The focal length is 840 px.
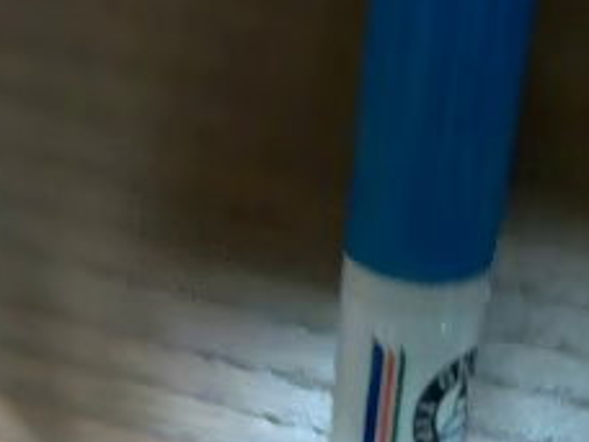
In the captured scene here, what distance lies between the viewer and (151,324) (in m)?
0.104

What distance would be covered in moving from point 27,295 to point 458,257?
0.179 ft

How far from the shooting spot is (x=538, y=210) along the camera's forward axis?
89mm

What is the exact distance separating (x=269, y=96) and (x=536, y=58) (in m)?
0.028

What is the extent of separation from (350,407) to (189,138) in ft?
0.110

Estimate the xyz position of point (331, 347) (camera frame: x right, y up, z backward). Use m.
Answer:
(0.005, -0.015, -0.100)

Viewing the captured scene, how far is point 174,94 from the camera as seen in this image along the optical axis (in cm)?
9.2

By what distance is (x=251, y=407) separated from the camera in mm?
105

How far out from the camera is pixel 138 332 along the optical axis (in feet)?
0.343

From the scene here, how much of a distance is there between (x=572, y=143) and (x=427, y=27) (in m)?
0.024

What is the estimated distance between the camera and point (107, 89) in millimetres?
93

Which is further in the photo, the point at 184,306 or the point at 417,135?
the point at 184,306

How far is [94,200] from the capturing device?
0.099 m

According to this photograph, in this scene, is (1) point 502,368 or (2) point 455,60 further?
(1) point 502,368

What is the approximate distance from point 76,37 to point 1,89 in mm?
11

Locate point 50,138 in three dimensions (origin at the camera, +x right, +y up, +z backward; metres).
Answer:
(-0.026, 0.009, -0.097)

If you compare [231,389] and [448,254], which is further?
[231,389]

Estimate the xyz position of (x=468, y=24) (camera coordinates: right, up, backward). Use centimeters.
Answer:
(1.5, 1.7, -7.2)

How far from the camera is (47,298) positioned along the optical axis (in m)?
0.105

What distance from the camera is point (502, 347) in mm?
96
